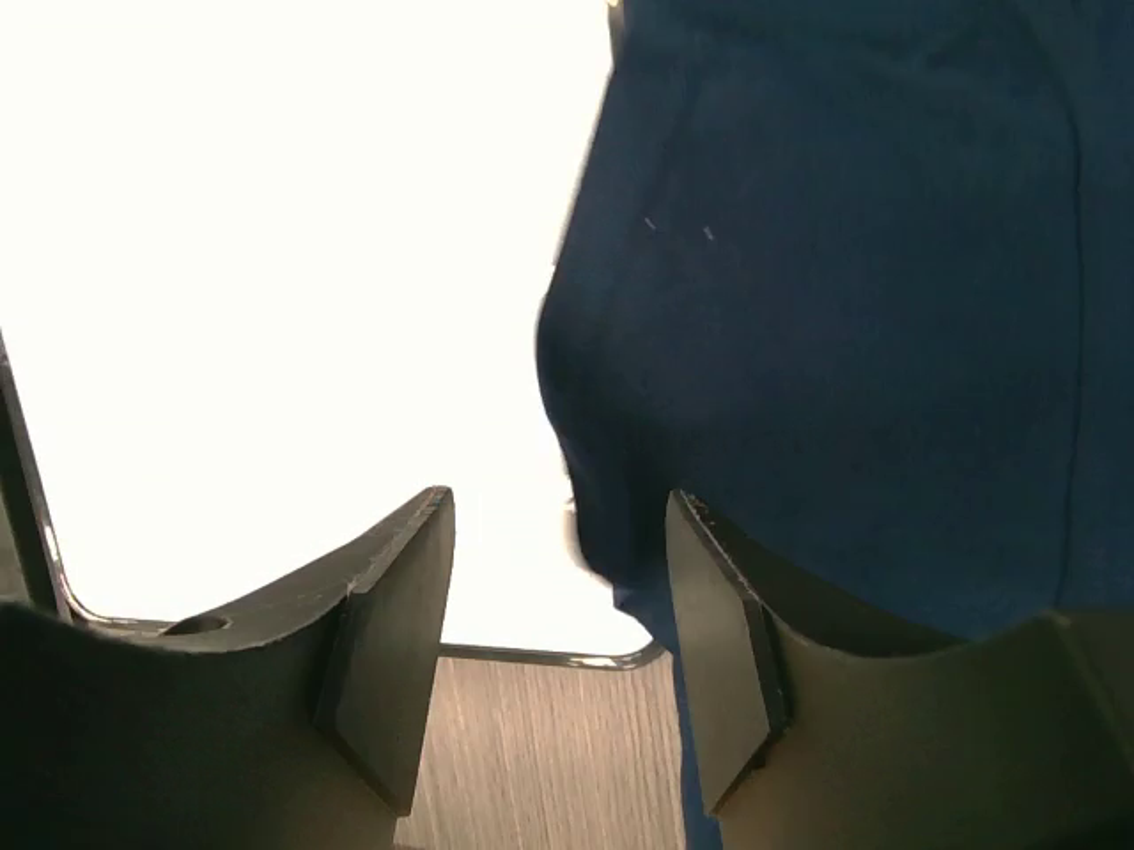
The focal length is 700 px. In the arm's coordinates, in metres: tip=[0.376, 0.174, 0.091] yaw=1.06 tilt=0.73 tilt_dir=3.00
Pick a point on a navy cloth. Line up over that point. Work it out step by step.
Navy cloth: at (840, 301)
Going straight down, the gripper lands at: (631, 438)
Error right in the image ≈ 0.058 m
Error up in the image ≈ 0.043 m
Image right, in the arm's axes = (cos(yaw), sin(yaw)) = (cos(1.06), sin(1.06)) = (0.489, 0.872)
Image up, in the arm's axes = (-sin(yaw), cos(yaw)) = (-0.872, 0.489)
Move = error right × image right + error up × image up = 0.058 × (0.489, 0.872) + 0.043 × (-0.872, 0.489) = (-0.009, 0.072) m
Goal = tip + move = (0.376, 0.174) + (-0.009, 0.072) = (0.367, 0.246) m
Length of the move = √((-0.009)² + 0.072²) = 0.073 m
Lined up already (within 0.02 m)? 0.073 ≥ 0.02, so no
